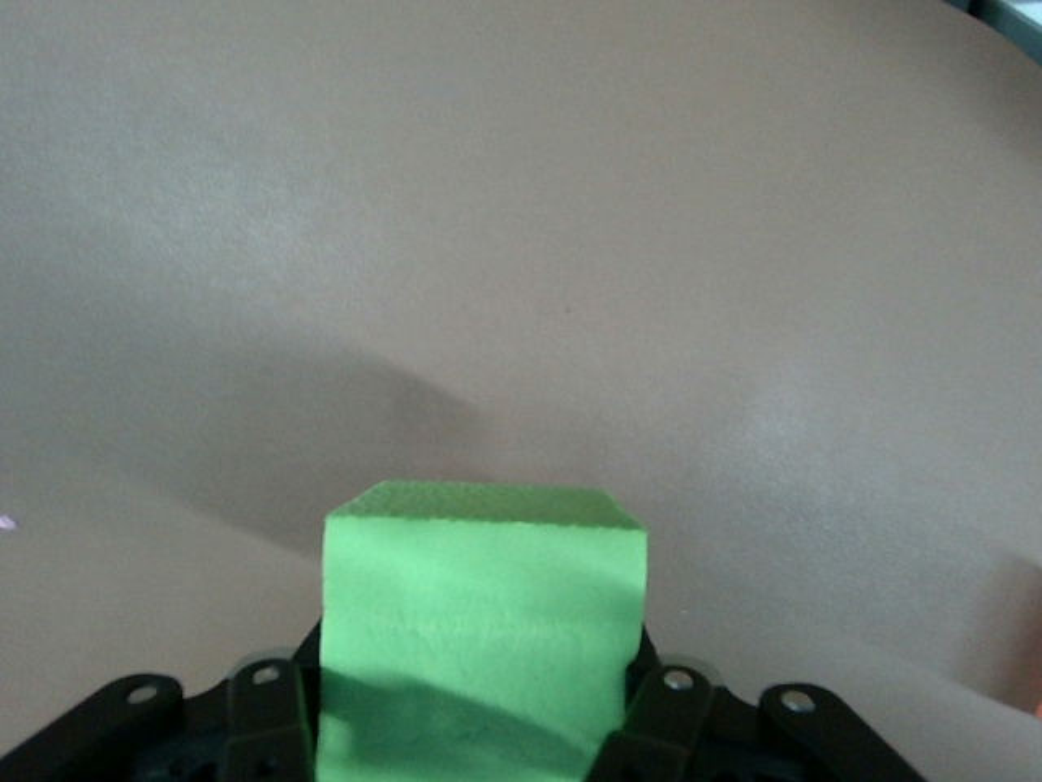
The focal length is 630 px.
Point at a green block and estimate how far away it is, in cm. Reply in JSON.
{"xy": [482, 618], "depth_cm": 11.9}
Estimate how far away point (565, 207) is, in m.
0.23
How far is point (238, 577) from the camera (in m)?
0.24
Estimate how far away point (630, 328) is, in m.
0.24
